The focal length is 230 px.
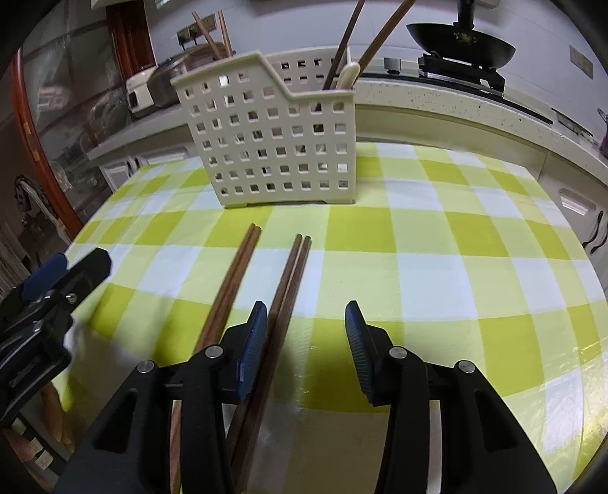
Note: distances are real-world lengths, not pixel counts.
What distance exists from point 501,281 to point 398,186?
0.481 ft

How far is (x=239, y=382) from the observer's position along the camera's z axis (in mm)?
67

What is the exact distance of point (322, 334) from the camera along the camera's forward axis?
136mm

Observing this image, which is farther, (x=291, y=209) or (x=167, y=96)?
(x=167, y=96)

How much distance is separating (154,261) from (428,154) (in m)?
0.371

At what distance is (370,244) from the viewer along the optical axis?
7.17 inches

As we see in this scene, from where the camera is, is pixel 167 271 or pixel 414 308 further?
pixel 167 271

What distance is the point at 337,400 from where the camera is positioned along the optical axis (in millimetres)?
107

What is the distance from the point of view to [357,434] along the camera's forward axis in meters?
0.092

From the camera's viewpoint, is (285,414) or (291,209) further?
(291,209)

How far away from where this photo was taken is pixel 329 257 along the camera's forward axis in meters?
0.178

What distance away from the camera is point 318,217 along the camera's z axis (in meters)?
0.212

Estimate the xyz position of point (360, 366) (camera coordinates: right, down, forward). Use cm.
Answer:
(2.2, 4.6, 8.5)

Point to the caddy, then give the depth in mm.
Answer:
(266,141), 178 mm

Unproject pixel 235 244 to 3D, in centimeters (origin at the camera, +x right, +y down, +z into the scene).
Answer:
(-6.3, -0.6, 20.2)

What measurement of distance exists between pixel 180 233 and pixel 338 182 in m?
0.171

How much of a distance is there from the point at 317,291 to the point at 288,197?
4.08 inches

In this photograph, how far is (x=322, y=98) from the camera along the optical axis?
0.477 feet
